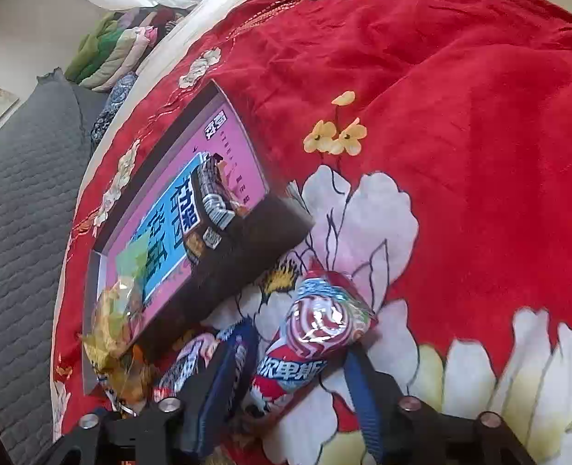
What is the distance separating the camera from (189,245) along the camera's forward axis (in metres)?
0.142

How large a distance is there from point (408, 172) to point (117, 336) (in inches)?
10.22

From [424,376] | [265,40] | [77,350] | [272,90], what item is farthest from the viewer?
[77,350]

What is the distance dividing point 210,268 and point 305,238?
0.052 meters

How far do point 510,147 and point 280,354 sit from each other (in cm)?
13.2

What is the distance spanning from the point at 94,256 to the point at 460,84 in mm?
464

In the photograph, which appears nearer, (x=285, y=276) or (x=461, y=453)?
(x=461, y=453)

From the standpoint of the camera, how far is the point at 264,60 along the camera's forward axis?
26.5 cm

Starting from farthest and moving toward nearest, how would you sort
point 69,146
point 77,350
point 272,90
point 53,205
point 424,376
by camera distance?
point 69,146 → point 53,205 → point 77,350 → point 272,90 → point 424,376

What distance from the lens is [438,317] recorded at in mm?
85

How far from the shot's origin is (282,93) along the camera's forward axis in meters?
0.221

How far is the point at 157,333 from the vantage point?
17.0 centimetres

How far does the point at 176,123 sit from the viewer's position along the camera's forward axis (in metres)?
0.297

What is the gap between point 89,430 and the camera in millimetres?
52

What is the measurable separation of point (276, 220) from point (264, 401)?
85 mm

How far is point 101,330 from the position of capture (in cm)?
21.9

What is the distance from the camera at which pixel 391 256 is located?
0.356ft

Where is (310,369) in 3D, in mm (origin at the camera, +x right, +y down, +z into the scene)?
(9, 52, 99)

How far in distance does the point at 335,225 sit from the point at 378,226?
0.023 metres

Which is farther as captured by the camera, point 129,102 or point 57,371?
point 129,102

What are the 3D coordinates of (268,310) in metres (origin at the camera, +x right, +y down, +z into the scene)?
(-0.009, 0.041, 0.145)

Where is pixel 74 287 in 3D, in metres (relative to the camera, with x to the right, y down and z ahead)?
(-0.435, 0.093, 0.454)
